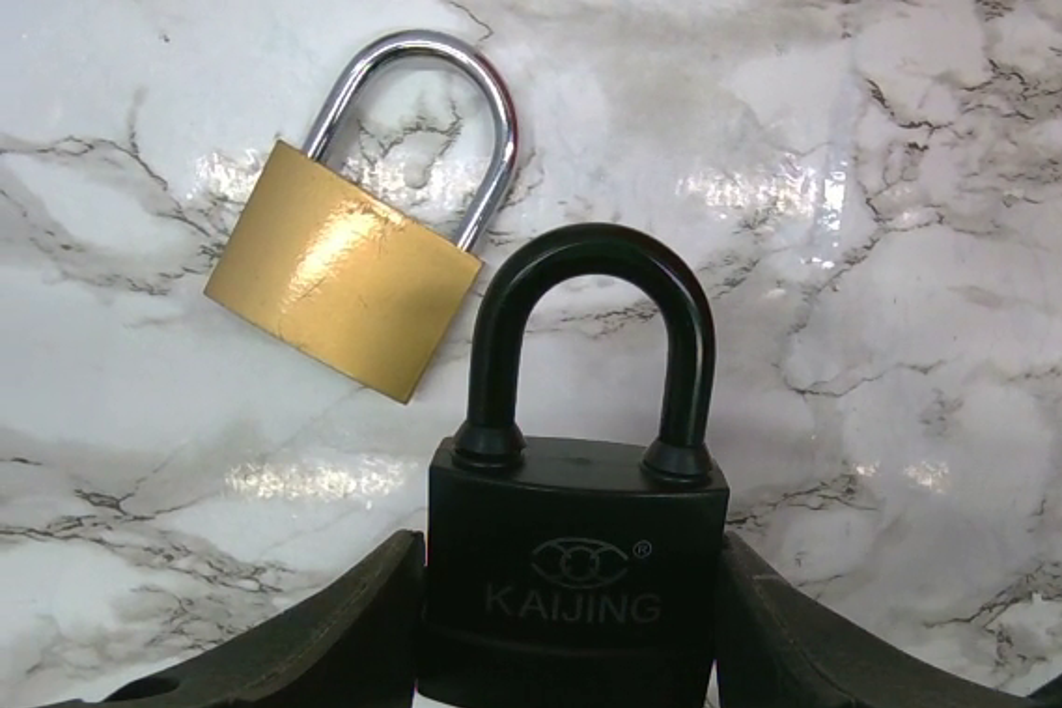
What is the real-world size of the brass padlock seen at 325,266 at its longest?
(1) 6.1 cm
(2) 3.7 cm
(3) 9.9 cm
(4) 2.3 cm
(3)
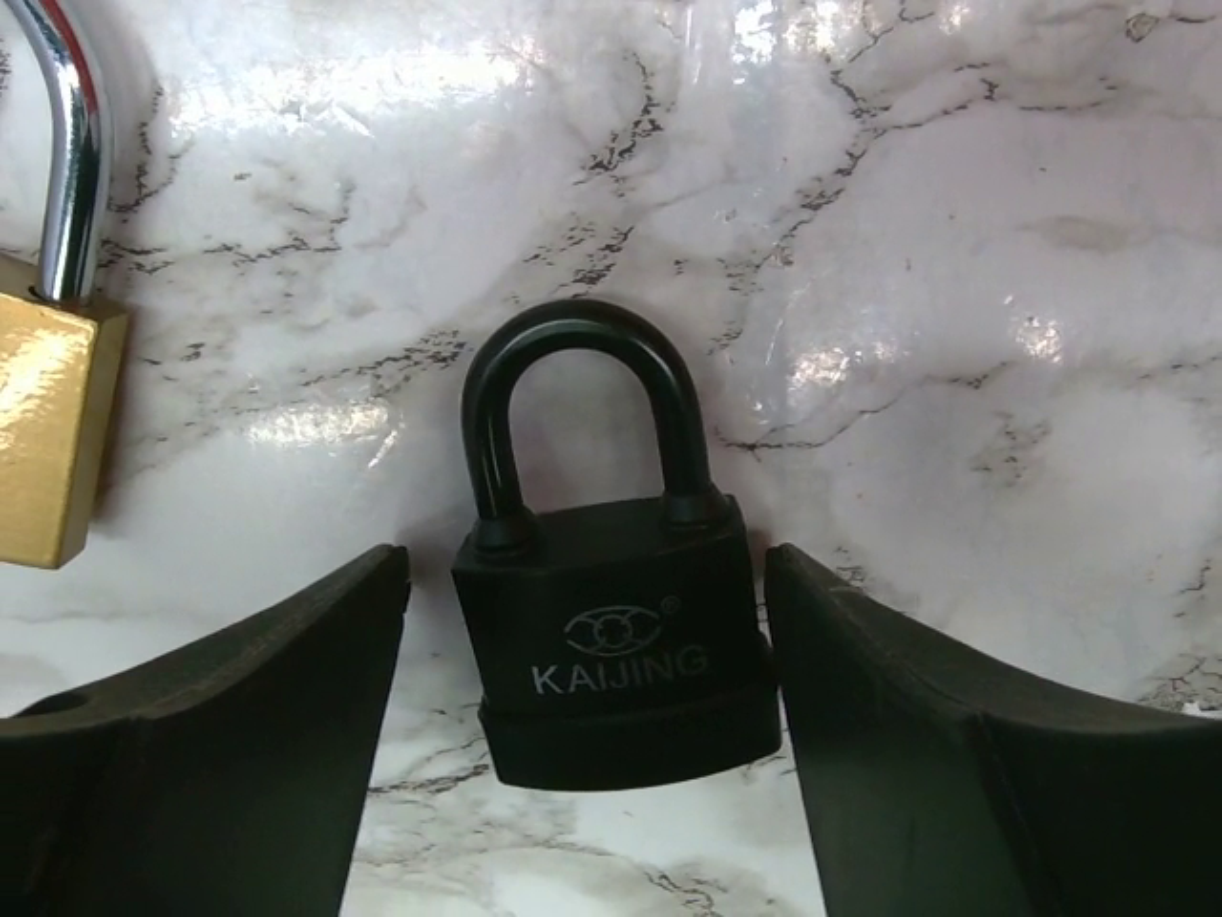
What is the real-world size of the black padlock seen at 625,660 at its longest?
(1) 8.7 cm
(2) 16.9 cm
(1)
